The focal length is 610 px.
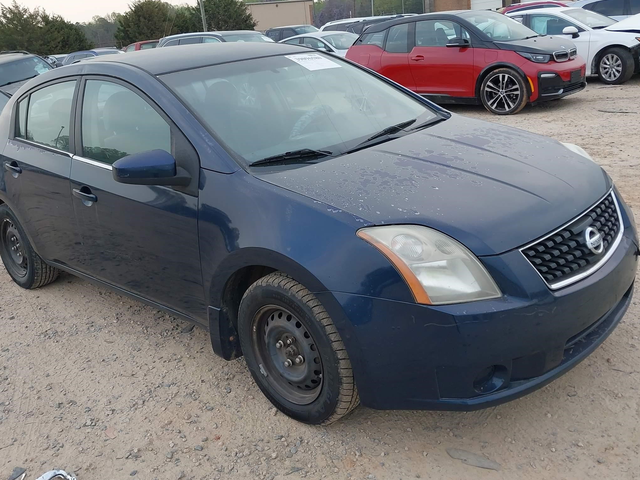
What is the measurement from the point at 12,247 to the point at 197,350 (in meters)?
2.16

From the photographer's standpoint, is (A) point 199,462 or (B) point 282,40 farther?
(B) point 282,40

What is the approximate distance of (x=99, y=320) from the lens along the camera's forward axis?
4.15 meters

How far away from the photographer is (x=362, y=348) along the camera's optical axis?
2.41 metres

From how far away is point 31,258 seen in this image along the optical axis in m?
4.46

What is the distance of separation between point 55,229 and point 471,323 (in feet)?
9.38

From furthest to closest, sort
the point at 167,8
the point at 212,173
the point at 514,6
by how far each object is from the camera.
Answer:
the point at 167,8
the point at 514,6
the point at 212,173

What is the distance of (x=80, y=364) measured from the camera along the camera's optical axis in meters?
3.59

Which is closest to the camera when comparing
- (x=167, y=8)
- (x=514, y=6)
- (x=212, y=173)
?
(x=212, y=173)

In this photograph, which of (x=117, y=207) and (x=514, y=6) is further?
(x=514, y=6)

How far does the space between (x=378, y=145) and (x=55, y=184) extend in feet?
6.77

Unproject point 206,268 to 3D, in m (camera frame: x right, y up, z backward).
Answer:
(-0.55, -0.14, -2.94)

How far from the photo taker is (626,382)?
2.92 m

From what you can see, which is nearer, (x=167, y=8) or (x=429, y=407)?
(x=429, y=407)

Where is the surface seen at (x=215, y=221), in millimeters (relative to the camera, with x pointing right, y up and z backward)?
(-492, 85, -2831)

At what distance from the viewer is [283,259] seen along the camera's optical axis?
99.7 inches

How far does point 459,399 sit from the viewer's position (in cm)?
237

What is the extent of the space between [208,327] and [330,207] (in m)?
1.01

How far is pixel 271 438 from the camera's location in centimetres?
281

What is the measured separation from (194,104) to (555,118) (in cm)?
744

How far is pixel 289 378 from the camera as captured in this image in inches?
111

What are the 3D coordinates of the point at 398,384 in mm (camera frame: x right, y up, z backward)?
(309, -566, -2420)

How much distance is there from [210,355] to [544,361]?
1.91 meters
